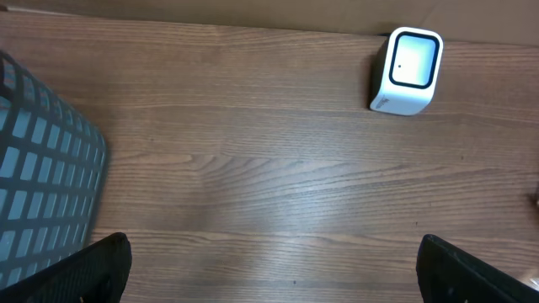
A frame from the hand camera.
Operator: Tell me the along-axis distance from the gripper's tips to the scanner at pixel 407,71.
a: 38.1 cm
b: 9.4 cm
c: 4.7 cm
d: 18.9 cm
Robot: a: 38.1 cm
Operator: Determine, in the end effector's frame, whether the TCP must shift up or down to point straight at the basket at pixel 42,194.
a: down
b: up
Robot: a: down
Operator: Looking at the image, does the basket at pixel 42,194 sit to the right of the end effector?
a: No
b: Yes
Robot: a: No
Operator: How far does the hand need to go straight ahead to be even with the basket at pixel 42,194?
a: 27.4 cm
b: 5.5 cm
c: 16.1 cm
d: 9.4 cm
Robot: c: 16.1 cm
